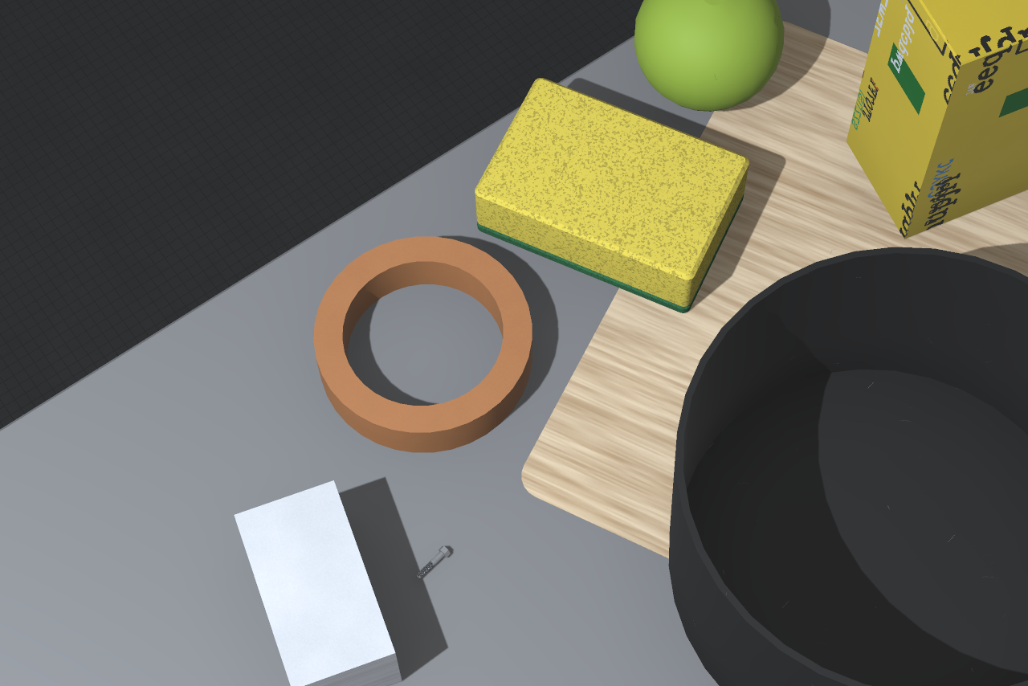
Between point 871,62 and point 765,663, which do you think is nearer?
point 765,663

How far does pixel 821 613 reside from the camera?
3.004ft

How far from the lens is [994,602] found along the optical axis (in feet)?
3.007

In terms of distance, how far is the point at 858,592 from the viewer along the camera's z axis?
92.0 cm

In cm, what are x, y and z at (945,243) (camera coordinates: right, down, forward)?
(21.3, -4.9, 100.1)

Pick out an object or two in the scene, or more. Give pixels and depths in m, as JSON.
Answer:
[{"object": "sponge", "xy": [611, 194], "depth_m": 0.973}, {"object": "block", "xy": [317, 591], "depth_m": 0.884}]

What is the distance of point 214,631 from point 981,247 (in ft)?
1.358

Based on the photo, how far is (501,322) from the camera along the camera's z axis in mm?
969

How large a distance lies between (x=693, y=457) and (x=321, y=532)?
0.171 m

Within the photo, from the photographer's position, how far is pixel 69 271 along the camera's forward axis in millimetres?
1974

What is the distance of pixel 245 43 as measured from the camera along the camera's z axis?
2.085m

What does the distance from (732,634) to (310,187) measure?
1.245m

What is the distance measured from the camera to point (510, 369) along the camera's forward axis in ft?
3.115

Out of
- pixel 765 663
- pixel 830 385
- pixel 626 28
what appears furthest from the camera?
pixel 626 28

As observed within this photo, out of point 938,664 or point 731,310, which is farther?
point 731,310

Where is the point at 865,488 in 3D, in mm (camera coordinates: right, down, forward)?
(163, 67, 941)

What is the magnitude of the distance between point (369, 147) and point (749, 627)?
1287 mm

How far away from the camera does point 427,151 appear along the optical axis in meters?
2.026
